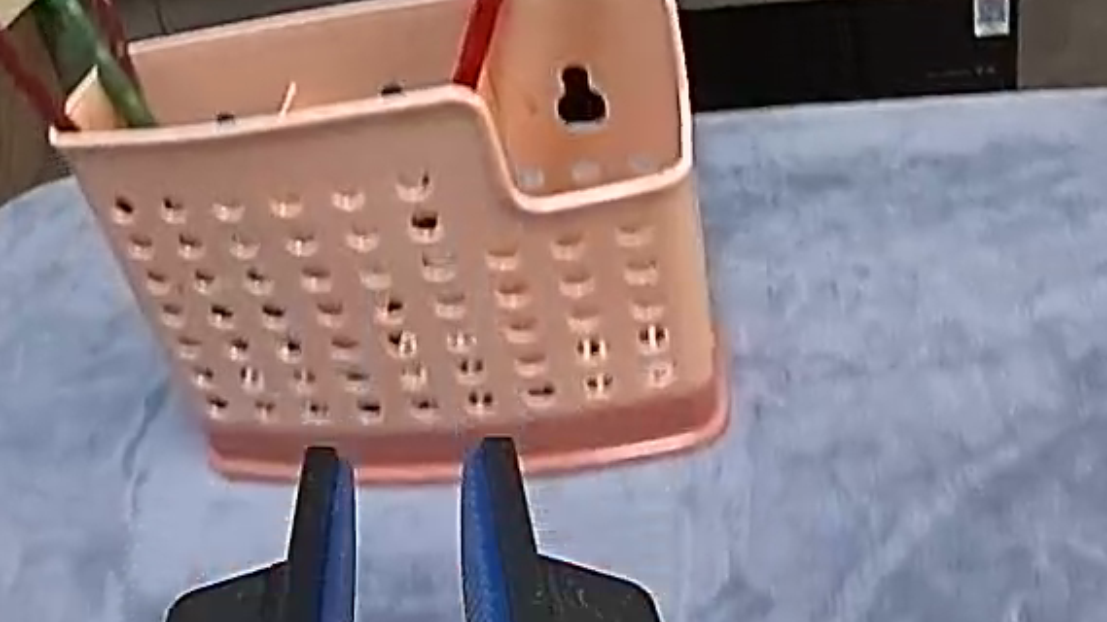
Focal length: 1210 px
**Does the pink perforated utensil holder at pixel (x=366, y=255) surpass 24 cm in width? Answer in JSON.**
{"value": false}

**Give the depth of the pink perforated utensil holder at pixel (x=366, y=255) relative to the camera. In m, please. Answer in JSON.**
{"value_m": 0.347}

